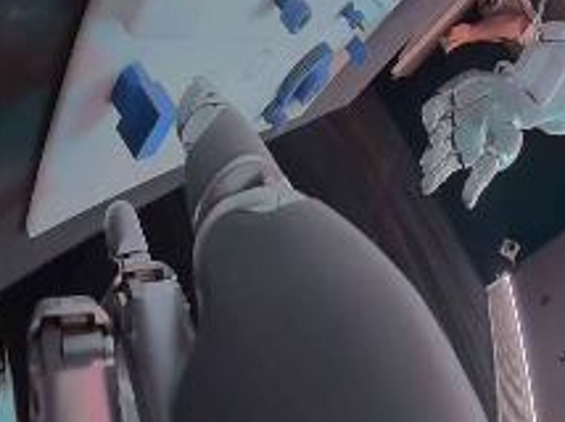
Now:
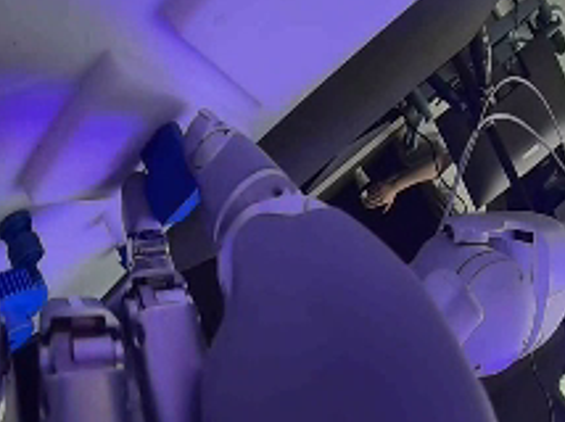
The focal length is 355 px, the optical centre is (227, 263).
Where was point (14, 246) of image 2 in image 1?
[347, 21]
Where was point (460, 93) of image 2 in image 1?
out of view
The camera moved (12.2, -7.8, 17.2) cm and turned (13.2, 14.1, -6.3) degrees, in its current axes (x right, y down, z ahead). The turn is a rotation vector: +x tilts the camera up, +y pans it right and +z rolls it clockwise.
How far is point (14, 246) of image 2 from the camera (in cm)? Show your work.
Match in image 1: (347, 21)
Lens distortion: too large to triangulate
Estimated depth ≈ 12.1 cm
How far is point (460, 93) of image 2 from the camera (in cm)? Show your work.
Match in image 1: out of view, so can't triangulate
Estimated depth ≈ 64.0 cm
